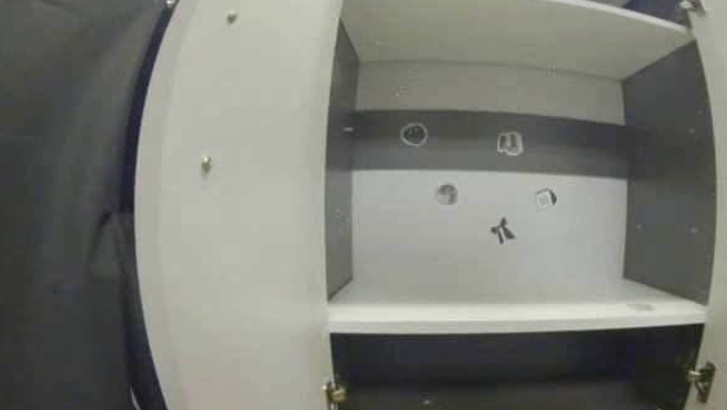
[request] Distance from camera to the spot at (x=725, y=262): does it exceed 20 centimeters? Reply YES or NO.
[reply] YES
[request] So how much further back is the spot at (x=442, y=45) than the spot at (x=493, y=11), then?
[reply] 11.6 centimeters
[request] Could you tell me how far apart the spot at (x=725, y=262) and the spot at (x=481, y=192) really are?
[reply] 38.0 centimeters
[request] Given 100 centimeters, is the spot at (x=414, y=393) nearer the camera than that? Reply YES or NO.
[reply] YES
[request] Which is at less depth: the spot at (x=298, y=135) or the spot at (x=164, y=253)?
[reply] The spot at (x=164, y=253)
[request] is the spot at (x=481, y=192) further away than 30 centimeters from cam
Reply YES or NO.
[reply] YES
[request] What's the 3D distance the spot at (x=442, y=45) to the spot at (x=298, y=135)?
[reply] 36.5 centimeters
